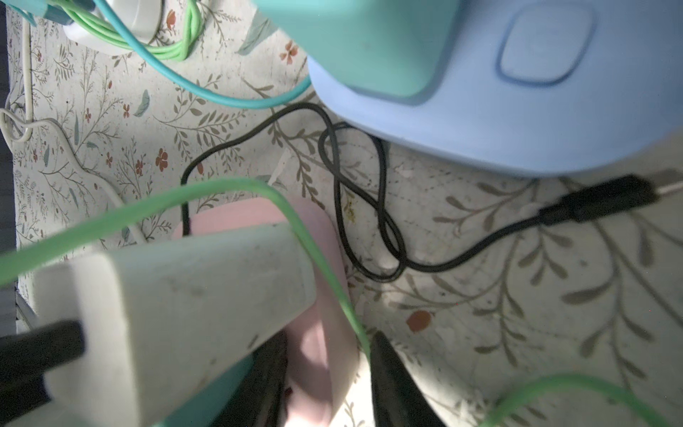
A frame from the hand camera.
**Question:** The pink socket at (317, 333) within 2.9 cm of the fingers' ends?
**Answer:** Yes.

